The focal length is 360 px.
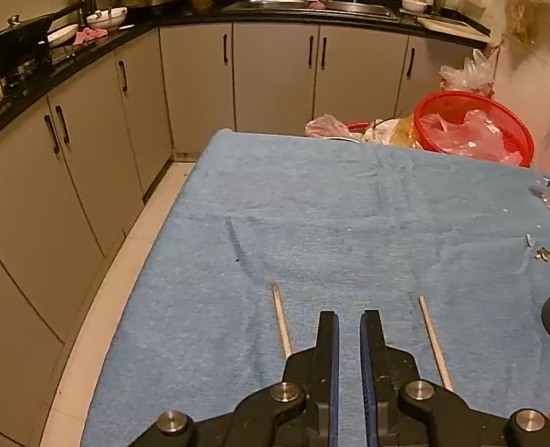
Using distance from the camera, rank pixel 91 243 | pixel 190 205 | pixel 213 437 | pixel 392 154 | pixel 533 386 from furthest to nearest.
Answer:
pixel 91 243 > pixel 392 154 > pixel 190 205 > pixel 533 386 > pixel 213 437

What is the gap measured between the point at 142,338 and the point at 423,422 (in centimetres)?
32.4

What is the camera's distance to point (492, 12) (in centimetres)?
108.1

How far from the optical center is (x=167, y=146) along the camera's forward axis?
5.857 feet

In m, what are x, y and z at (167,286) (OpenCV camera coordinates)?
(-0.120, 0.068, 0.382)

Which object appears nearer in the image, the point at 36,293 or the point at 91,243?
the point at 36,293

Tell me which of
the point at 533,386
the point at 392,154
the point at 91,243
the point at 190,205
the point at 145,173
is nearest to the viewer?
the point at 533,386

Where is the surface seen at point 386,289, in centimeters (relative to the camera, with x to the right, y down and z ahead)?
(12.1, 7.3, 37.6)

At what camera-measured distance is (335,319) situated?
0.114 metres

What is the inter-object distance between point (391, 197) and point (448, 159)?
0.179 m

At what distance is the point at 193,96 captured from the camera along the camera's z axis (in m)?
1.609

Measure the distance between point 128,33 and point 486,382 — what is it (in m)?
1.481

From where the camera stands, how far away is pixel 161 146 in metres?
1.704

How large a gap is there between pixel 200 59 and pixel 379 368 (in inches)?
64.07

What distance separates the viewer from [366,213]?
0.470 meters

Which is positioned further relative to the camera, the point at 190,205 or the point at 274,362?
the point at 190,205

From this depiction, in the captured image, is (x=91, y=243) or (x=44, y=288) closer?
(x=44, y=288)

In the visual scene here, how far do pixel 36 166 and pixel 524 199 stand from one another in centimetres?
117.5

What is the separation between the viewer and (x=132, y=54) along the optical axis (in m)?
1.250

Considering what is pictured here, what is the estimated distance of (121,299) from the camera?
124.1 cm

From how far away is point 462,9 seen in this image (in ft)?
4.594

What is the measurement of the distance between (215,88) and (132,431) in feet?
5.034

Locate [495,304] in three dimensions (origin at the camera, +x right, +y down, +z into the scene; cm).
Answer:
(25.0, 9.5, 34.9)
